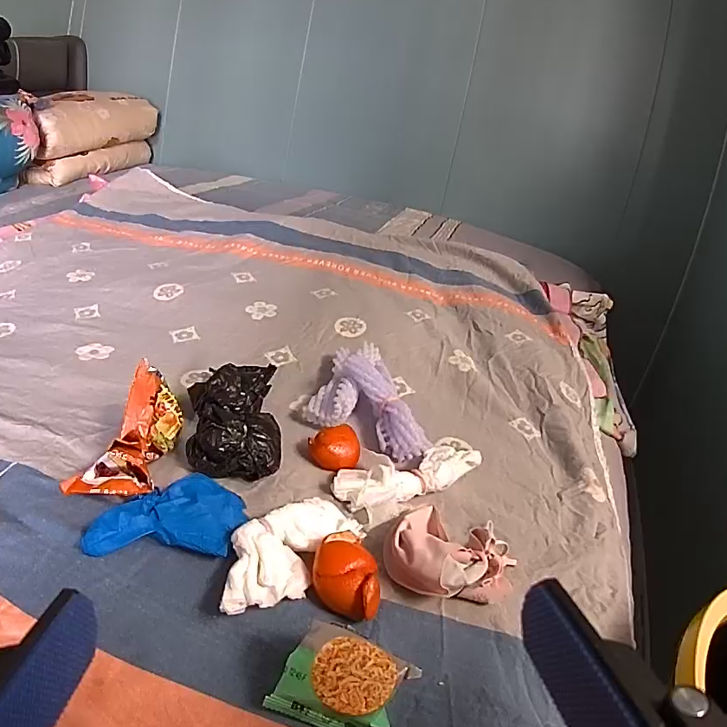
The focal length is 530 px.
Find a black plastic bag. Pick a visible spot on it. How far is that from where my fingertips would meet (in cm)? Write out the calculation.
Where the fingertips would meet: at (307, 580), depth ≈ 13.1 cm
Black plastic bag: at (233, 441), depth ≈ 44.5 cm
Forward = object depth - fingertip depth = 44.5 - 13.1 = 31.4 cm
Right of the fingertips ≈ -6.3 cm
Down from the fingertips ≈ -3.5 cm
Straight-line distance = sqrt(forward^2 + right^2 + down^2) = sqrt(31.4^2 + (-6.3)^2 + (-3.5)^2) = 32.2 cm
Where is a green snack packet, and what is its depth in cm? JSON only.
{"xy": [291, 699], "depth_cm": 27.3}
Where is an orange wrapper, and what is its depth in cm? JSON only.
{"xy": [151, 421], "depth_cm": 45.0}
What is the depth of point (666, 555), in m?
1.00
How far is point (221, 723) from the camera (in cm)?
27.1
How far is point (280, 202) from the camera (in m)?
1.49
